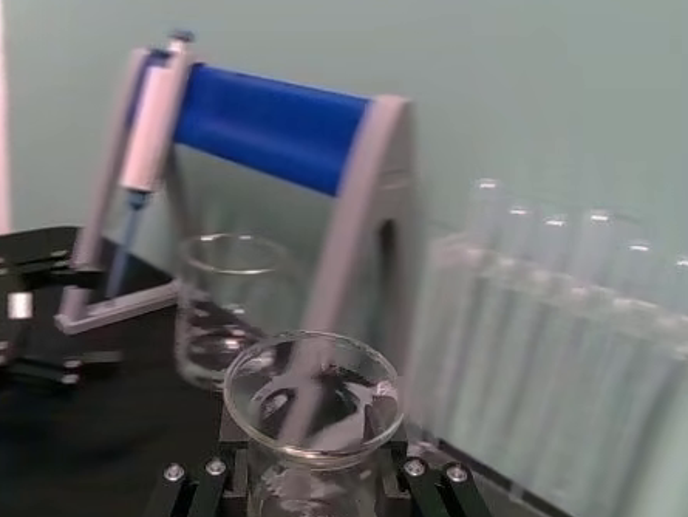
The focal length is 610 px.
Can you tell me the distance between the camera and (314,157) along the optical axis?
0.418 meters

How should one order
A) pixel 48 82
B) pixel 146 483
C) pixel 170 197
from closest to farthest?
pixel 146 483 < pixel 170 197 < pixel 48 82

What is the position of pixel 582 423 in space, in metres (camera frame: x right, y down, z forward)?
(0.164, 0.114, 0.446)

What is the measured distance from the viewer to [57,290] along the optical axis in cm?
64.6

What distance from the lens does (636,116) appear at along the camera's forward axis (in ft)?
1.262

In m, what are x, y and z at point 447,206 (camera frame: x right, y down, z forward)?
(0.079, -0.040, 0.480)

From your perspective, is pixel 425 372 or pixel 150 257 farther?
pixel 150 257

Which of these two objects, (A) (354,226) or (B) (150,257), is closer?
(A) (354,226)

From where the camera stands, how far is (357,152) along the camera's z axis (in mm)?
391

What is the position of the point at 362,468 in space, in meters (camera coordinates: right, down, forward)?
(0.004, 0.049, 0.146)

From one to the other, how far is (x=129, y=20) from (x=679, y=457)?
0.684 m

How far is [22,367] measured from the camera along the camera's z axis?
334 millimetres

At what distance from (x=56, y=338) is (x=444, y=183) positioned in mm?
386

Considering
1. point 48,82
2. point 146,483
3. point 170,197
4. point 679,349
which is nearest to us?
point 679,349

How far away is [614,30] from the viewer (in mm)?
382

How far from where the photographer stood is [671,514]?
42.3cm

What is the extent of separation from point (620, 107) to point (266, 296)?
30.0 cm

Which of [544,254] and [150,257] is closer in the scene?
[544,254]

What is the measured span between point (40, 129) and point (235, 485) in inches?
35.86

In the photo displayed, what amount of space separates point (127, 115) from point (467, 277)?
0.324 metres

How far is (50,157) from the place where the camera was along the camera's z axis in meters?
0.892

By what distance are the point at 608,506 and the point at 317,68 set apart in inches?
15.98

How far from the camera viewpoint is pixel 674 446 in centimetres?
41.3
